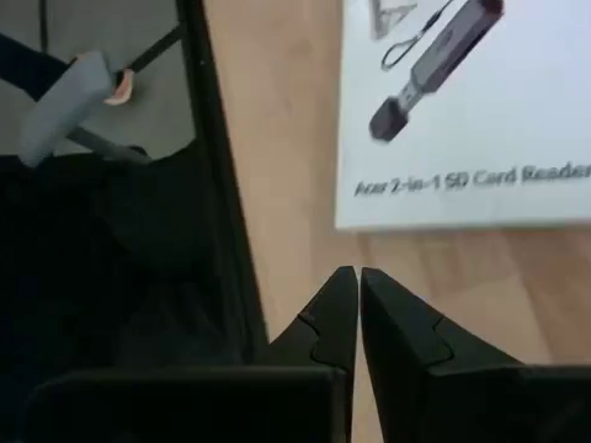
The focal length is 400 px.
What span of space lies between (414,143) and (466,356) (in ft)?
0.306

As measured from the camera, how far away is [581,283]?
0.107 m

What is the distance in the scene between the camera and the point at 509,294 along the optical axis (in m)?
0.119

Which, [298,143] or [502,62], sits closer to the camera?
[502,62]

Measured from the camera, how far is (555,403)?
3.3 cm

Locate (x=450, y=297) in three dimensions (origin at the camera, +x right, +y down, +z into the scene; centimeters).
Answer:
(5.1, 2.5, 12.9)

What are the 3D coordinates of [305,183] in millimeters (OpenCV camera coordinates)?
(5, -16, 168)

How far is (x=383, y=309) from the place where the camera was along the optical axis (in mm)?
79

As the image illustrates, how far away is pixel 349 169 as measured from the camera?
15.3 centimetres

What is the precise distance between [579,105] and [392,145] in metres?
0.059

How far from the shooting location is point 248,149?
189 mm

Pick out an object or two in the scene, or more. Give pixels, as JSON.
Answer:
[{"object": "white card reader box", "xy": [485, 111]}]

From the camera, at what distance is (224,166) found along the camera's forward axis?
196mm

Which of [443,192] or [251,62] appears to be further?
[251,62]

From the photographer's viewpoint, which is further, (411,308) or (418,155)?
(418,155)

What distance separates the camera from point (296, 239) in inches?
6.56

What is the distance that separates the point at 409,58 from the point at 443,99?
0.081 feet

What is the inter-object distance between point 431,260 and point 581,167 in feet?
0.172
